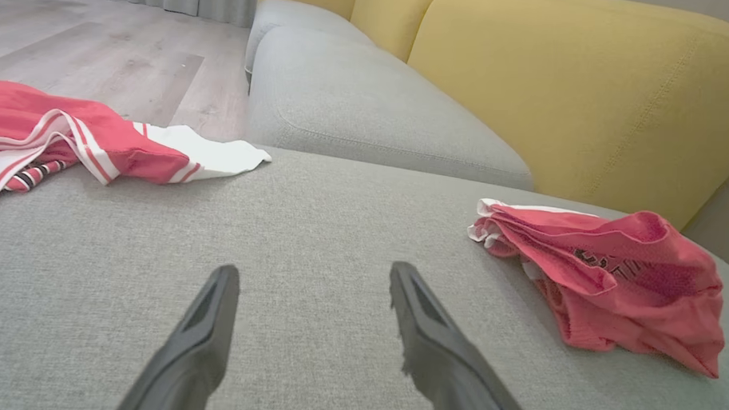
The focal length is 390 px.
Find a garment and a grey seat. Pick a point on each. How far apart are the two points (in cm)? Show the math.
Garment: at (626, 279), depth ≈ 28.5 cm
Grey seat: at (342, 103), depth ≈ 75.2 cm
Offset across the image ≈ 34.3 cm
Depth offset = 75.2 − 28.5 = 46.7 cm
Distance = √(offset across the image² + depth offset²) = √(34.3² + 46.7²) = 57.9 cm
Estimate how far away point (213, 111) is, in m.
1.574
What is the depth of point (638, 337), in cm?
28.3
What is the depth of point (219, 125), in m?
1.466
